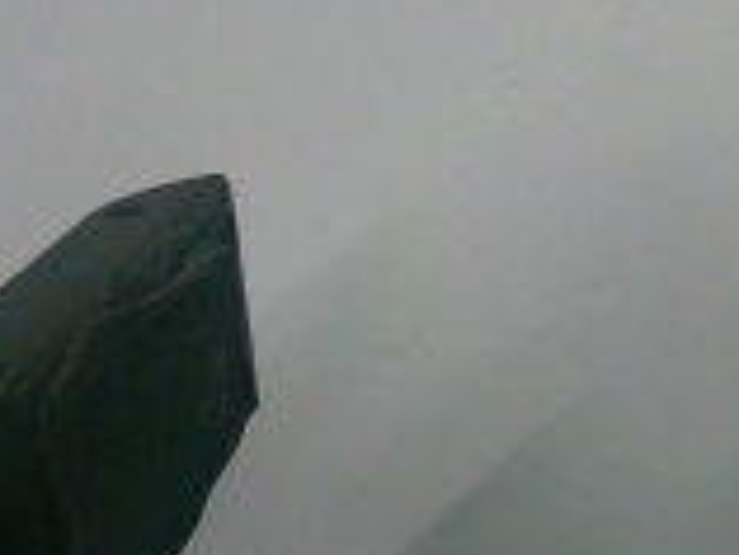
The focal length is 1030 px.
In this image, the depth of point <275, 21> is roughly 17.4 centimetres.
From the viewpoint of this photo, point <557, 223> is 14.2 centimetres away.
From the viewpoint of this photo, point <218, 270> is 9.4 centimetres away.
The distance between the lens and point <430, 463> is 12.7 centimetres.
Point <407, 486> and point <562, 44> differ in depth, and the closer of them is point <407, 486>.
